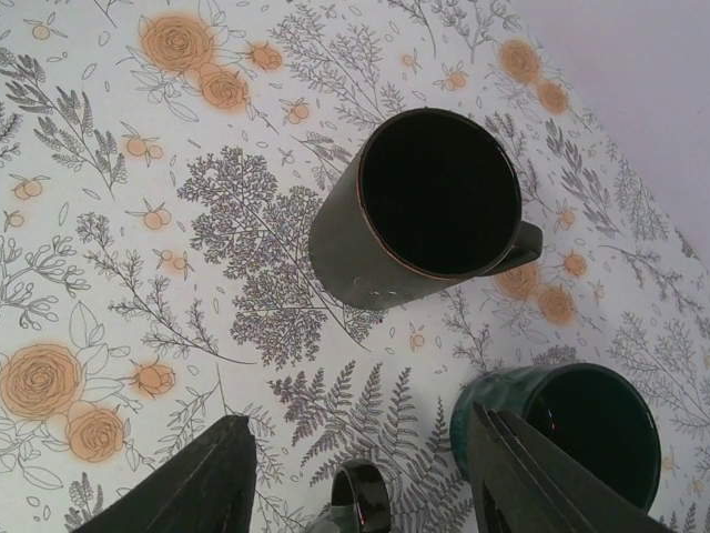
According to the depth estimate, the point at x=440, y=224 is 27.2 cm from the camera.
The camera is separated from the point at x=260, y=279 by 29.5 cm.
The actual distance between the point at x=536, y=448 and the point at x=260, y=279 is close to 23.9 cm.
